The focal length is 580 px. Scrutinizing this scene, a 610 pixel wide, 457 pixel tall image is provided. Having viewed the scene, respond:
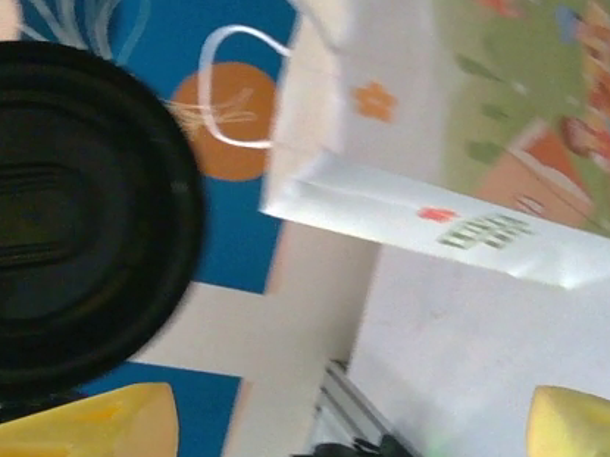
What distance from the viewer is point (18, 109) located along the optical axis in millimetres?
151

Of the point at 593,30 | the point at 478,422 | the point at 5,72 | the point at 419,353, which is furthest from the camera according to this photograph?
the point at 419,353

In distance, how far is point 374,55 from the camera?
327 millimetres

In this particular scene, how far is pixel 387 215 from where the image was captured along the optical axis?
371mm

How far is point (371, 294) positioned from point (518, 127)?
1.600ft

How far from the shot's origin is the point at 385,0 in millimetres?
341

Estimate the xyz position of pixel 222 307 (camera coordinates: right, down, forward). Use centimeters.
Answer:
(-11.3, 11.0, 82.0)

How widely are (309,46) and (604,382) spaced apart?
329 millimetres

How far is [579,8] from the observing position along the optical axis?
16.39 inches

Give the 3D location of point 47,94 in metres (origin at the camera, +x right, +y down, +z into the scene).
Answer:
(-0.066, -0.035, 0.152)

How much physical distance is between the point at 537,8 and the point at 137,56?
0.521m

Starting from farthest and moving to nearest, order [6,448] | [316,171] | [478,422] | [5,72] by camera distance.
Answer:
[478,422] → [316,171] → [5,72] → [6,448]

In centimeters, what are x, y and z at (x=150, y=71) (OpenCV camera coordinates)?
(-19.9, -20.4, 75.3)

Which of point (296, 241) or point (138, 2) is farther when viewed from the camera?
point (296, 241)

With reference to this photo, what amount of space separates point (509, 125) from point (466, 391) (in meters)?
0.311

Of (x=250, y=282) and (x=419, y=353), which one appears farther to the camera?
(x=250, y=282)

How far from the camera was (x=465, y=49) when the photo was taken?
353 mm

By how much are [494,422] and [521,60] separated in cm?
32.3

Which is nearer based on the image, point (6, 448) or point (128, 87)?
point (6, 448)

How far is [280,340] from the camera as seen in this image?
85.3cm

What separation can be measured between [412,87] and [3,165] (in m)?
0.234

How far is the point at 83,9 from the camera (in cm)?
72.0

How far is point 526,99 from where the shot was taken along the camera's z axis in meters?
0.363
